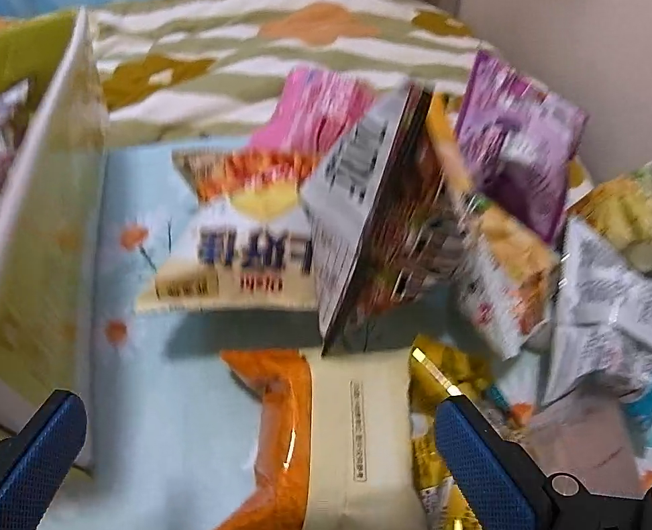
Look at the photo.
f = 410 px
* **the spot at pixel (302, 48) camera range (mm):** 813
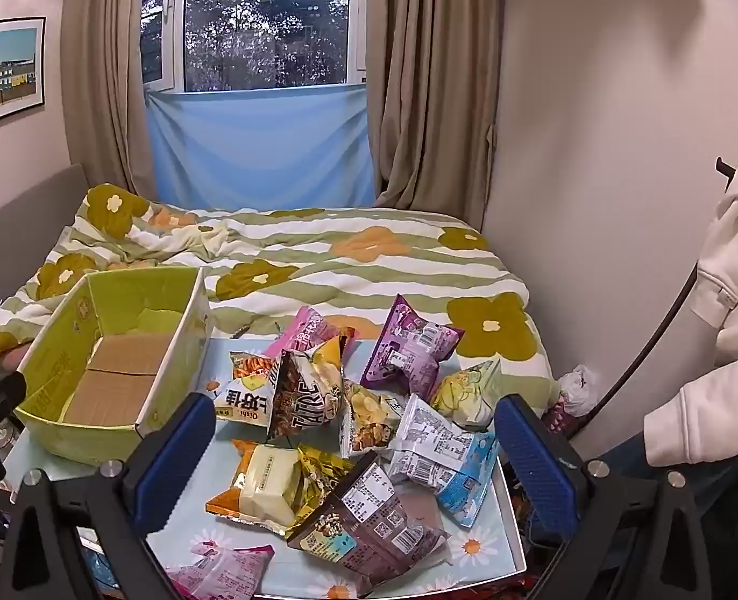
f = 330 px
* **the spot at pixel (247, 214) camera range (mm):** 1301
